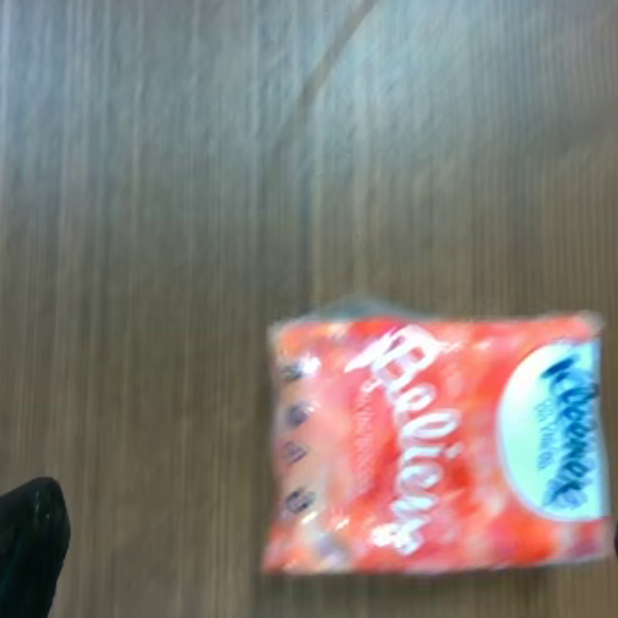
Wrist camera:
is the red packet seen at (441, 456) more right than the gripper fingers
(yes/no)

yes

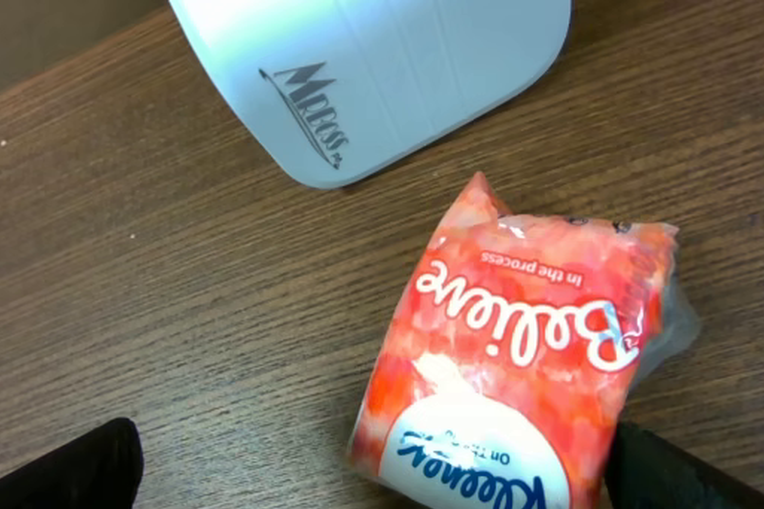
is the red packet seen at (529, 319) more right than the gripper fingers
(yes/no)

yes

